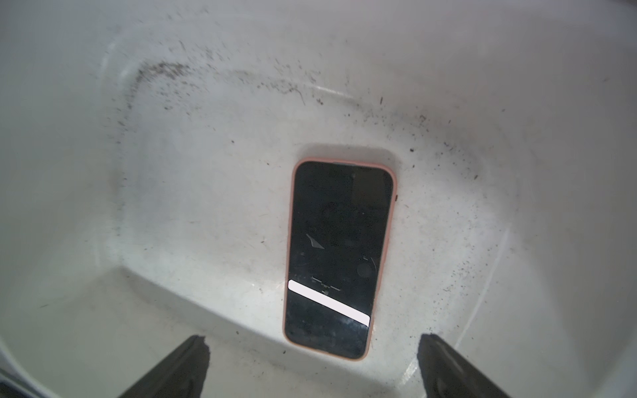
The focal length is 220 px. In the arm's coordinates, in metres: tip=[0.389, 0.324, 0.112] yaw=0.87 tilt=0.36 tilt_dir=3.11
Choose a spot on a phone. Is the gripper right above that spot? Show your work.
Phone: pixel (340, 258)
Where the gripper would land: (340, 255)
Error right in the image ≈ -0.001 m
Error up in the image ≈ -0.002 m
Image right, in the arm's axes = (cos(yaw), sin(yaw)) = (cos(0.87), sin(0.87)) = (0.645, 0.764)
Image up, in the arm's axes = (-sin(yaw), cos(yaw)) = (-0.764, 0.645)
Move = error right * image right + error up * image up = -0.001 * (0.645, 0.764) + (-0.002) * (-0.764, 0.645) = (0.001, -0.002) m
Goal = tip + move = (0.389, 0.324) + (0.001, -0.002) = (0.390, 0.322) m
Distance to move = sqrt(0.001^2 + (-0.002)^2) = 0.002 m
Lined up (within 0.02 m)? 0.002 < 0.02, so yes
